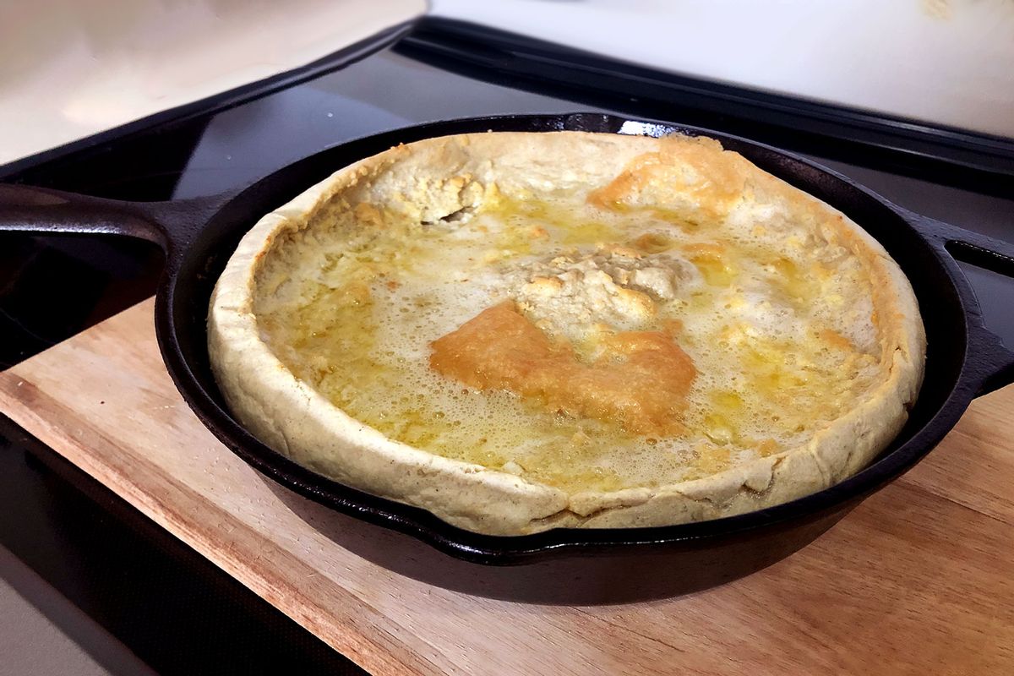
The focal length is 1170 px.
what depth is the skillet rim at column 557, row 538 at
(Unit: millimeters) Around 359 millimeters.
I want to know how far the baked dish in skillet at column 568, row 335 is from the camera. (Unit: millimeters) Approximately 471 millimeters.
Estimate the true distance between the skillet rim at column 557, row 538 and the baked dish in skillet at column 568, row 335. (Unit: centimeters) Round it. Looks like 13 centimeters.
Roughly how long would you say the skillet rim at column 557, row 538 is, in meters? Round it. It's 0.27 meters long.
